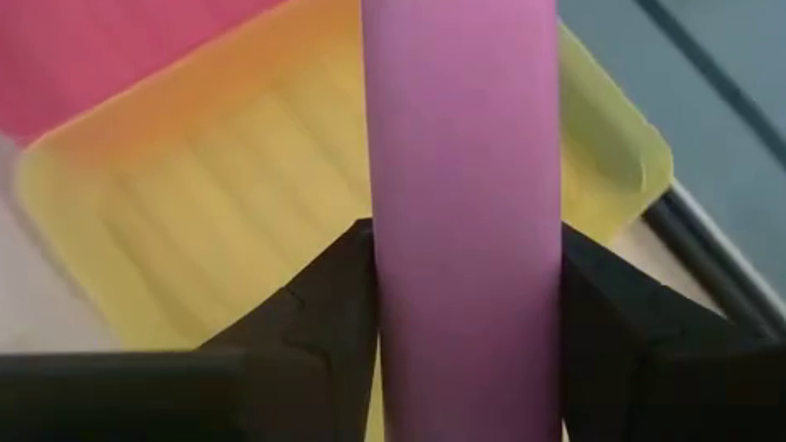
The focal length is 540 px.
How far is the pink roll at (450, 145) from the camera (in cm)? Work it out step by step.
Physical size ≈ 2.9 cm
Endpoints: (369, 150), (557, 140)
Size in pixels = √((557 − 369)² + (150 − 140)²) = 188 px
Depth = focal length × physical size / size in pixels = 540 × 2.9 / 188 = 8.3 cm
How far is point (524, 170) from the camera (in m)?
0.082
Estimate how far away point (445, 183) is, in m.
0.081
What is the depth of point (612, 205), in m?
0.282
